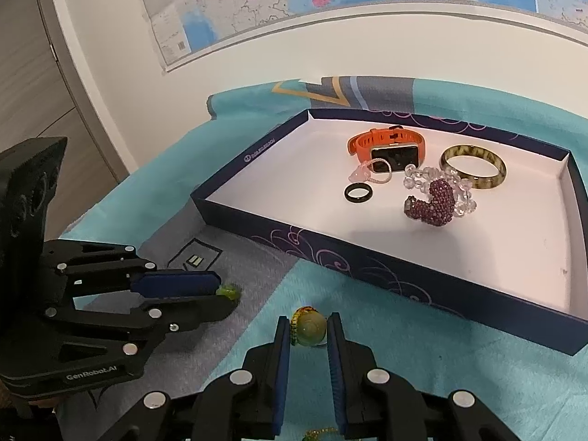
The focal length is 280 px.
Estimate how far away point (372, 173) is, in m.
0.231
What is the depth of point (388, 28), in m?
0.259
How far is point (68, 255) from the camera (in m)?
0.137
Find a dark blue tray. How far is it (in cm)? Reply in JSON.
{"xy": [396, 277], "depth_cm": 13.9}
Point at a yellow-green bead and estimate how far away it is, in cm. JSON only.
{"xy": [311, 328], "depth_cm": 12.2}
